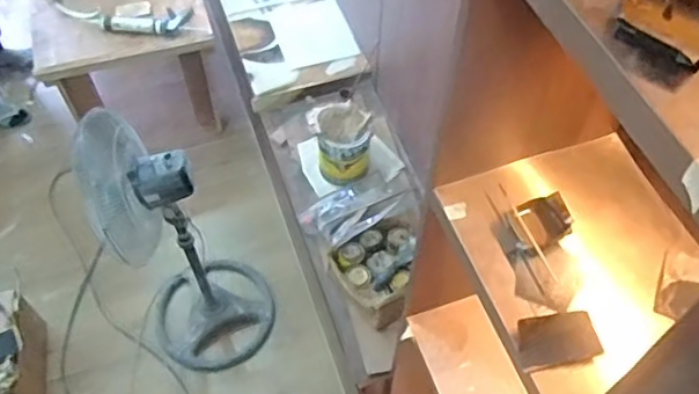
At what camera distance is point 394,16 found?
196.1 cm

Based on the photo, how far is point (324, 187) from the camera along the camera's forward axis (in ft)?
6.942

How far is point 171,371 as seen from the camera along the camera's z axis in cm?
212.7

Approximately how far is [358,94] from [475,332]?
1.106m

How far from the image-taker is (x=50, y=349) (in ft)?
7.149

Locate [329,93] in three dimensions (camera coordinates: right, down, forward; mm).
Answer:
(-68, -347, 2230)

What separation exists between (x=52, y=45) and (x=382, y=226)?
1255 mm

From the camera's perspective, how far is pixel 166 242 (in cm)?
233.2

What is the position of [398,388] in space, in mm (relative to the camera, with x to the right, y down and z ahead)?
(153, 595, 2067)

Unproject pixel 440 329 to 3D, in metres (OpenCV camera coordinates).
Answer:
(0.187, 0.273, 1.372)

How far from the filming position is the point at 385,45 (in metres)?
2.058

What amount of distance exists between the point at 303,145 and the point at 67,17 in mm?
937

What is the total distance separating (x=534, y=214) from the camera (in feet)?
3.190

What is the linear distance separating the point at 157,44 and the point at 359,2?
69.6 centimetres

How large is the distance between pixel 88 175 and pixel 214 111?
1.073 meters

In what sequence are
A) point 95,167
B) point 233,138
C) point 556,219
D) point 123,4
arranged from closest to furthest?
point 556,219
point 95,167
point 123,4
point 233,138

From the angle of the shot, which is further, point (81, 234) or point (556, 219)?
point (81, 234)

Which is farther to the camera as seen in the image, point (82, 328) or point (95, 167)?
point (82, 328)

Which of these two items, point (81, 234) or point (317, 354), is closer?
point (317, 354)

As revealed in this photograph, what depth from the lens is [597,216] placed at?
1047 millimetres

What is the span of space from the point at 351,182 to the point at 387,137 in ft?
0.827

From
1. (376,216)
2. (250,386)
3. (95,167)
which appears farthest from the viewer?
(250,386)

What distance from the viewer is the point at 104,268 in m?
2.342
